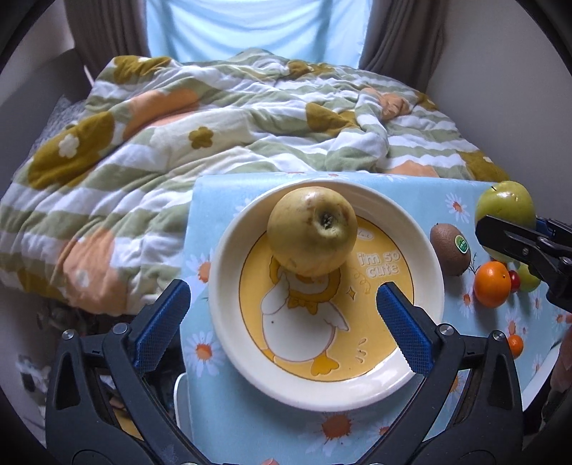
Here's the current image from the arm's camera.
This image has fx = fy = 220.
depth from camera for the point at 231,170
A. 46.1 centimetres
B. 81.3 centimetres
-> A.
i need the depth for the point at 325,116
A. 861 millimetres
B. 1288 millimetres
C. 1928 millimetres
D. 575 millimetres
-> D.
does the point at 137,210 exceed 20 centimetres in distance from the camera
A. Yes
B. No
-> A.
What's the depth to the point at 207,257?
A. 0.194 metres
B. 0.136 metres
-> A.
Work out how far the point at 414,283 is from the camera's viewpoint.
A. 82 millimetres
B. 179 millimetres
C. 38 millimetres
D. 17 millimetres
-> B.
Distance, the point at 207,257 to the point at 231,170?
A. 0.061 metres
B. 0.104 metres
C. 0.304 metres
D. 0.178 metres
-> C.
